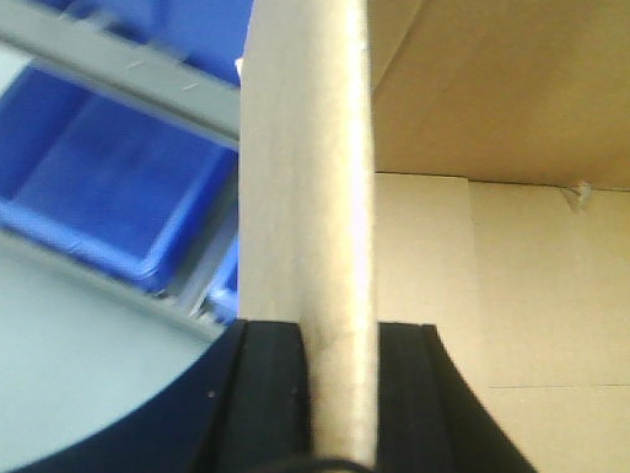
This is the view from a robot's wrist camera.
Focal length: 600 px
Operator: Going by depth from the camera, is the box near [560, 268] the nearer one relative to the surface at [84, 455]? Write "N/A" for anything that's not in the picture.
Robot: no
